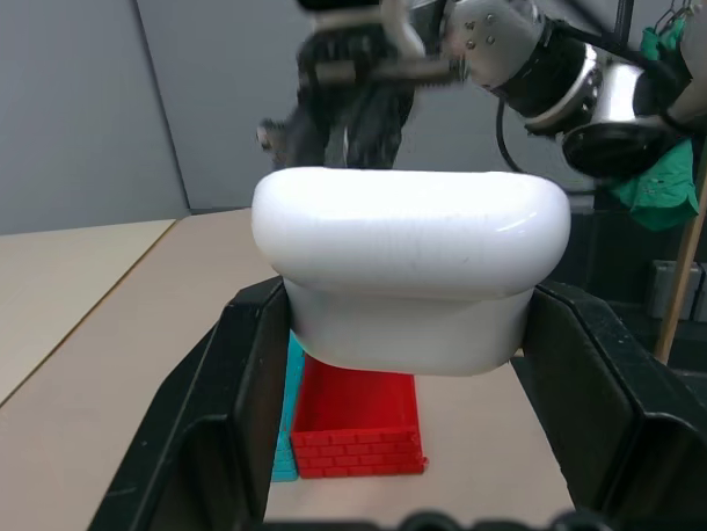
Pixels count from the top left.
The estimated distance from the surface at (x=577, y=346) to the surface at (x=648, y=131) is 293 mm.
The range from the camera to the surface at (x=416, y=319) is 89 mm.
The surface at (x=482, y=38) is at a depth of 271 mm.
In this image, the depth of the surface at (x=577, y=346) is roughly 72 mm.
The surface at (x=482, y=38) and the surface at (x=505, y=58) sit about 22 mm from each other.
